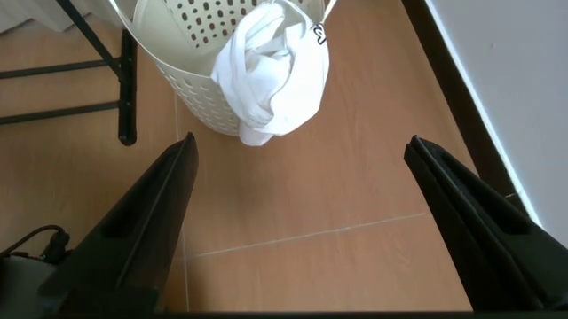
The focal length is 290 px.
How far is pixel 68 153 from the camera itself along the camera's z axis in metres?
0.811

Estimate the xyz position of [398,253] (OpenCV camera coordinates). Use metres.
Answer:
(0.293, 0.237, 0.724)

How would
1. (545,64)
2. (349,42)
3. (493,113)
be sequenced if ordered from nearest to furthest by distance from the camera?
1. (545,64)
2. (493,113)
3. (349,42)

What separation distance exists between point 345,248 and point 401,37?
73.2 centimetres

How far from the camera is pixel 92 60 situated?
93.2cm

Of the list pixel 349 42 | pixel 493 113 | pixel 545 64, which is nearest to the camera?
pixel 545 64

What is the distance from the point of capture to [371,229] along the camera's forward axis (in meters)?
0.746

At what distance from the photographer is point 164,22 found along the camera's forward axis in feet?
2.319

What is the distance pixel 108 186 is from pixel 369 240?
706 mm

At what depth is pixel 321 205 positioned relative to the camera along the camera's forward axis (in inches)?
30.32

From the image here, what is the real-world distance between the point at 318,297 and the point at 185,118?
0.610 m

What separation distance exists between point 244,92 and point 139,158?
1.537 ft

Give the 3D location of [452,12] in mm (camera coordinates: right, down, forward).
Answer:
(491, -424, 824)

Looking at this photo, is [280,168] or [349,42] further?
[349,42]

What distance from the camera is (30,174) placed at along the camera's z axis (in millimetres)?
787

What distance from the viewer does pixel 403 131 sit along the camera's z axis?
85.5 cm

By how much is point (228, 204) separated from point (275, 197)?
0.126 metres

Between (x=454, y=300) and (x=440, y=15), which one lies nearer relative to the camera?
(x=454, y=300)

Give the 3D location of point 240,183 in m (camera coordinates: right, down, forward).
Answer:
(-0.113, 0.065, 0.788)

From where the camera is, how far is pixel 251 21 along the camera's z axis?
505mm

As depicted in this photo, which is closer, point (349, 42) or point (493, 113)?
point (493, 113)

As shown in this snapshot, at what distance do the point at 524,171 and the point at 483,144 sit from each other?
0.123 meters

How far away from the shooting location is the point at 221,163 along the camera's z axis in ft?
2.655
